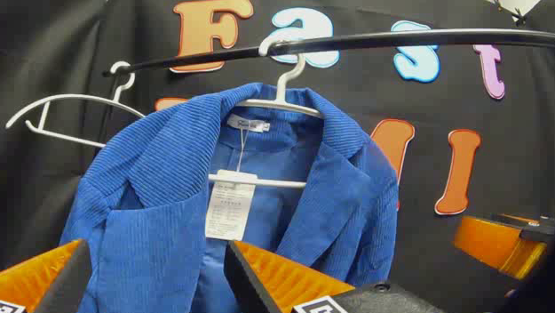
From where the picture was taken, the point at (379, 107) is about 86.2 cm away.
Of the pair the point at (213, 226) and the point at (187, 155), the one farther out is the point at (213, 226).
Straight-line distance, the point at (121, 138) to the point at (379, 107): 78.6 cm.
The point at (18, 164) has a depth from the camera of 53.2 cm.
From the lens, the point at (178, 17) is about 81.4 cm away.
